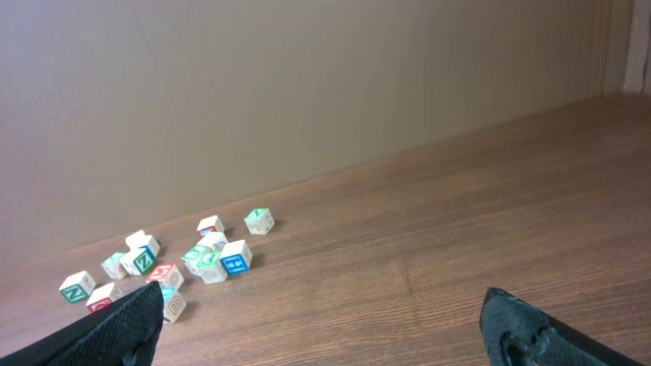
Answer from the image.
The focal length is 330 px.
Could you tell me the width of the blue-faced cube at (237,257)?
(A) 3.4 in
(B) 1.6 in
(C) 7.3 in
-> (B)
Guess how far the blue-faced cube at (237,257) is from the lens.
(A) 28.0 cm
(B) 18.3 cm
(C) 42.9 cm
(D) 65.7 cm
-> (C)
